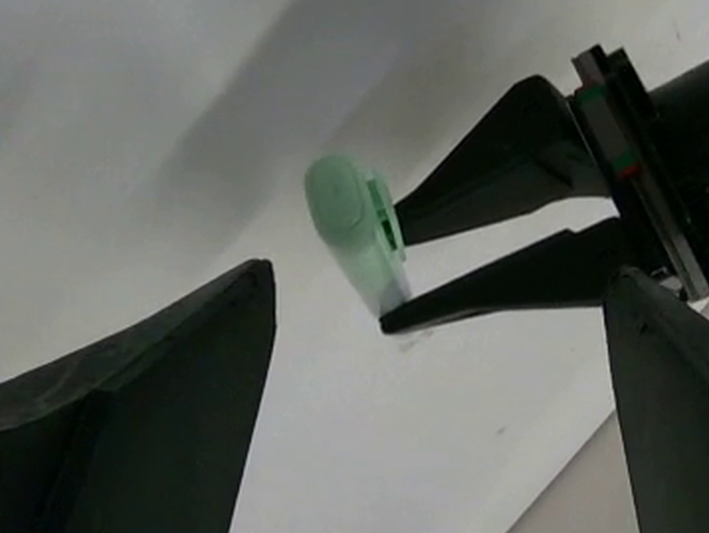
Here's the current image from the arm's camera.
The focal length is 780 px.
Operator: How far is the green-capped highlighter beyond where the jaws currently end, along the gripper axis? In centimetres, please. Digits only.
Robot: 3.2
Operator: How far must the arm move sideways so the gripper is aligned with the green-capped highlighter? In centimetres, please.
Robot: 2.1 left
